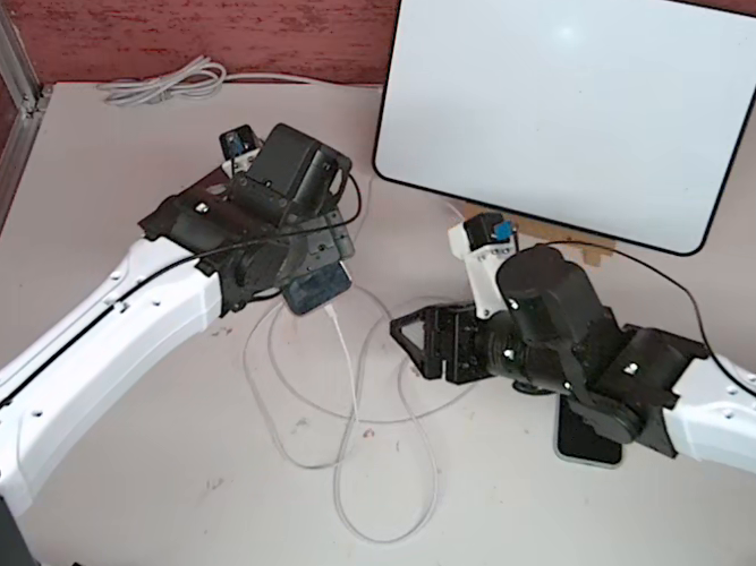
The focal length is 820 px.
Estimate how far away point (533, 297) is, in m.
0.618
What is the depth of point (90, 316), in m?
0.496
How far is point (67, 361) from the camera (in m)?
0.476
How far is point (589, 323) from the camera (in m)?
0.624
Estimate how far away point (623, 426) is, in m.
0.586
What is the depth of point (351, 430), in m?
0.895
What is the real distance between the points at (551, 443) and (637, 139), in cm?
35.0
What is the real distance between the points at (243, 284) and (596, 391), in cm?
26.9
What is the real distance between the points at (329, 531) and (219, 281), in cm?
42.0
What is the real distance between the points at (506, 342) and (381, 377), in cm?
28.0
